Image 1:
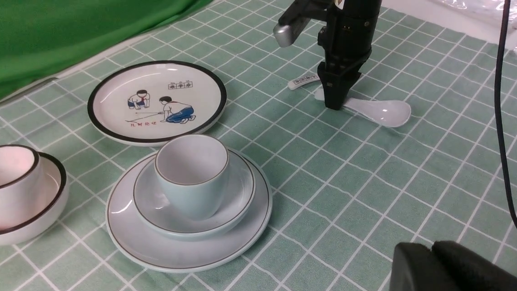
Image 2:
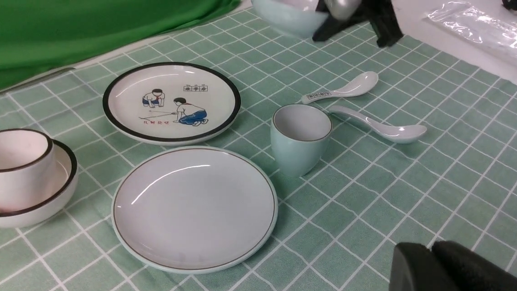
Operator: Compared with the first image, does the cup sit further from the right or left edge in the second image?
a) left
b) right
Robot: a
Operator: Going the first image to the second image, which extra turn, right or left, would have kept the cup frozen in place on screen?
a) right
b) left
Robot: a
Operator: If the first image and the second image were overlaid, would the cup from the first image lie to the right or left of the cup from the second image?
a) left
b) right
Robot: a
